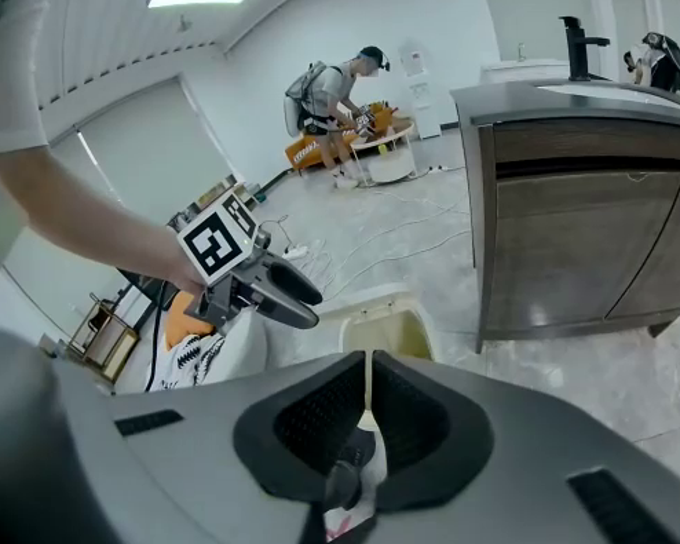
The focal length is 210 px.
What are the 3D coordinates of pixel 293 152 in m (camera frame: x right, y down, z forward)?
(-0.813, -1.957, 3.140)

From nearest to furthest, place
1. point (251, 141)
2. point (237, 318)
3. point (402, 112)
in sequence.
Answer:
point (237, 318), point (402, 112), point (251, 141)

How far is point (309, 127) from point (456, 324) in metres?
2.00

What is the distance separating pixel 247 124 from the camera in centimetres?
332.1

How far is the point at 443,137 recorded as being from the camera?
7.037 ft

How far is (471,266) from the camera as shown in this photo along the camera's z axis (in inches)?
34.47

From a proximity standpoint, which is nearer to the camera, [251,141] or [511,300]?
[511,300]

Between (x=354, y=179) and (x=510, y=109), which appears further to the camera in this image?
(x=354, y=179)

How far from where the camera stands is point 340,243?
1.49 m

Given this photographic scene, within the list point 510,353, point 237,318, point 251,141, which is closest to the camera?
point 510,353

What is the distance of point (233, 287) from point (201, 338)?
988mm

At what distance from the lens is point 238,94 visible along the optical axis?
301.4 centimetres

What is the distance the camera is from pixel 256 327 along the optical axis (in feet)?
3.19

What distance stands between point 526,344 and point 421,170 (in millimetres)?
1707

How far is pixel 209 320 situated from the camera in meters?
0.26

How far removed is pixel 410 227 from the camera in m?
1.26

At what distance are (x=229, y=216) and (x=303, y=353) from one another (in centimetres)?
92.2

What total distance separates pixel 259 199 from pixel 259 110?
72.14 inches

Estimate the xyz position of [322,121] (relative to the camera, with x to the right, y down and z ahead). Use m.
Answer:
(-0.202, -1.398, 1.689)

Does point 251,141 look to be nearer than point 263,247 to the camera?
No

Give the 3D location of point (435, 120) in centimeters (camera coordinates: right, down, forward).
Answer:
(119.0, -196.8, 210.9)

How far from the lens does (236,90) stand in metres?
2.96

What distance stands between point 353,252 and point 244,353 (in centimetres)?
84.9
